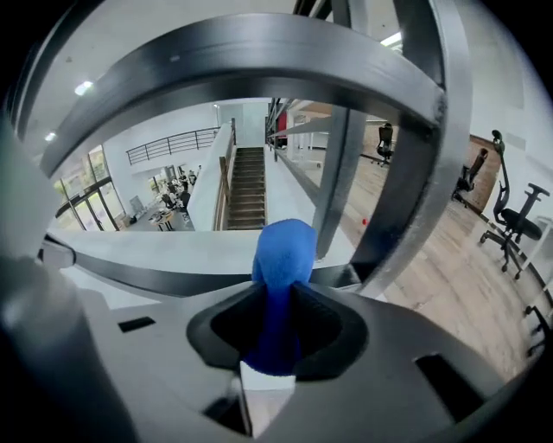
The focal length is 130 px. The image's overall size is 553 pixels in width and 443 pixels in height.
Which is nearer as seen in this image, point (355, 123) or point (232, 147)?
point (355, 123)

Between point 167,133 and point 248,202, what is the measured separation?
5.56 metres

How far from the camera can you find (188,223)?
16.683ft

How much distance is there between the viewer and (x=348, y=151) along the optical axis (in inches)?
7.93

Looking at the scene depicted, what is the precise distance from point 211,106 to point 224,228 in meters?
5.42

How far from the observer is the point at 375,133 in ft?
11.65

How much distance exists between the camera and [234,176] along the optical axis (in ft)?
14.86

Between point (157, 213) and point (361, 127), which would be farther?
point (157, 213)

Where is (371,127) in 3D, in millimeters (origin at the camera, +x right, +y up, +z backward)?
(3448, 3303, -3613)

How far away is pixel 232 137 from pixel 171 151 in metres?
3.20

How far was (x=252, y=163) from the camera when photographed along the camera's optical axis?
15.796ft

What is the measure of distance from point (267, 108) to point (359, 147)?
7.90 meters

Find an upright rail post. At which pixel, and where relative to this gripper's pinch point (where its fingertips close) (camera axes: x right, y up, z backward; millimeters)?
(341, 173), offset (125, 135, -115)

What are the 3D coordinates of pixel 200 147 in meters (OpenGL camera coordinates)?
(-3.542, 3.171, -4.986)

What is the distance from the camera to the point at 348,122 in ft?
0.58

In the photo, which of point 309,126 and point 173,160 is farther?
point 173,160

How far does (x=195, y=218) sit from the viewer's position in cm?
229.7

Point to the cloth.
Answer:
[281,256]

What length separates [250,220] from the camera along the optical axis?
3951mm

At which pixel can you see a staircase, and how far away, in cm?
[248,190], 434.3 cm
